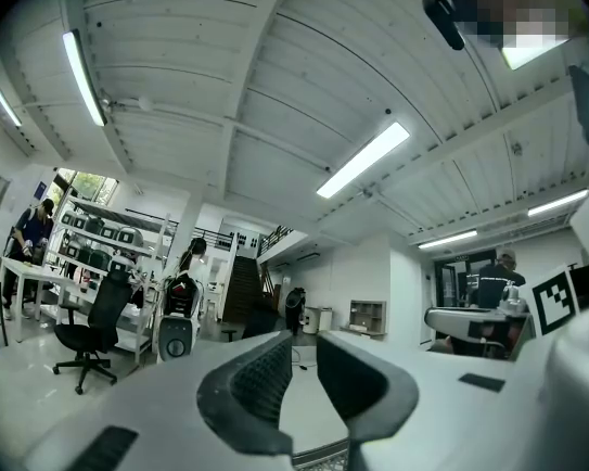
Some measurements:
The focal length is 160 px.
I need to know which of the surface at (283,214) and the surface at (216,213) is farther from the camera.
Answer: the surface at (216,213)
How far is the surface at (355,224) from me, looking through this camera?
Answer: ~3.39 m
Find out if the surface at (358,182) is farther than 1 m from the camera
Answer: yes
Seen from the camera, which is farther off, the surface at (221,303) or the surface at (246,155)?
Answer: the surface at (221,303)
